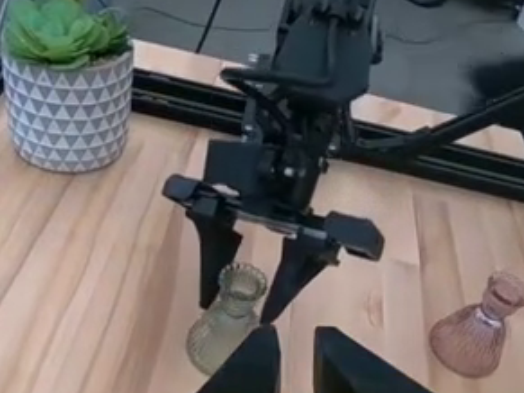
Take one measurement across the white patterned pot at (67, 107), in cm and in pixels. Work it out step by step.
Real span ~ 12.3 cm
Edges: (9, 114), (129, 111)
Span in the image = sqrt((129 - 9)**2 + (114 - 111)**2) = 120 px
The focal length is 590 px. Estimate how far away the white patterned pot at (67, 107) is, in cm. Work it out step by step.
Depth = focal length * real span / span in the image = 590 * 12.3 / 120 = 60.5 cm
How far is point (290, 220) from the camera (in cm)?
44.6
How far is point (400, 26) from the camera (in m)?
3.254
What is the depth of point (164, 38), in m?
2.690
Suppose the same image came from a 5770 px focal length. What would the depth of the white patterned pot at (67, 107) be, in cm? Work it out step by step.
Depth = focal length * real span / span in the image = 5770 * 12.3 / 120 = 591.4 cm
